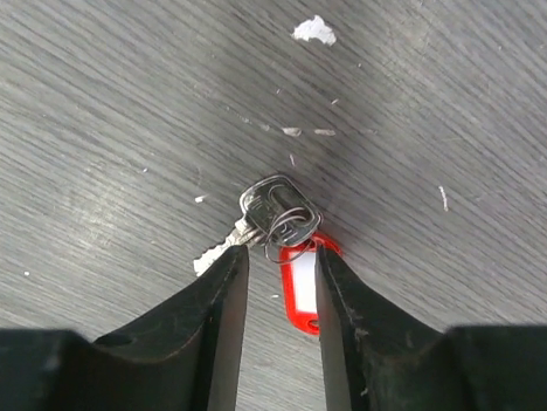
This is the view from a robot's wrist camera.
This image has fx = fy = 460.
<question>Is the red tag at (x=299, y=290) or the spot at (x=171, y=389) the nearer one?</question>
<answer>the spot at (x=171, y=389)</answer>
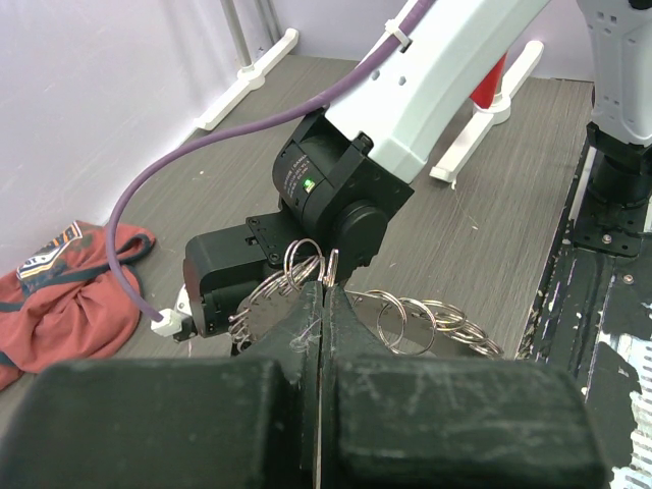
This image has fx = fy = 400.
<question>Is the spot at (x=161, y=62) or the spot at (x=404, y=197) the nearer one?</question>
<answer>the spot at (x=404, y=197)</answer>
